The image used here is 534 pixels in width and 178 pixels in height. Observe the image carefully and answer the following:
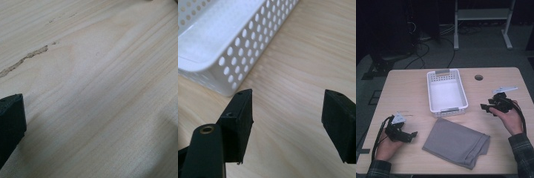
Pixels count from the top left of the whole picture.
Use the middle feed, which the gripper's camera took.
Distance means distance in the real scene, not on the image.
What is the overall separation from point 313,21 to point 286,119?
17.2 cm

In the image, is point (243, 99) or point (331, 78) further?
point (331, 78)

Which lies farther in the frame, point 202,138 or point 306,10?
point 306,10

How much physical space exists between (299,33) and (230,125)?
217 millimetres

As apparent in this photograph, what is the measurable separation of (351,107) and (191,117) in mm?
182

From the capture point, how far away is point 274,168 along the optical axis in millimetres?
157

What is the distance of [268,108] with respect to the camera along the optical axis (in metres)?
0.19

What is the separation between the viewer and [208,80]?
0.17 metres

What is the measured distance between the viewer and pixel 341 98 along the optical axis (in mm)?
85

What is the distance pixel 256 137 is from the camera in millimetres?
175

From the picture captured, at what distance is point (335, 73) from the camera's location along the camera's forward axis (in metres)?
0.20

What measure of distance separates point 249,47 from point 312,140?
0.416ft

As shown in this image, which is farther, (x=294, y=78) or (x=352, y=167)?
(x=294, y=78)

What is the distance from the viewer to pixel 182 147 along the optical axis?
0.18 meters

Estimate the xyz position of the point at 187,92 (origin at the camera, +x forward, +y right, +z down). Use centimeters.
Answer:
(21.8, -10.6, 0.4)

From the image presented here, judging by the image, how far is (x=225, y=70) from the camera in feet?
0.54

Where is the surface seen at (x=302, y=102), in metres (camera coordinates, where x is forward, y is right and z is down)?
(0.189, 0.042, 0.015)
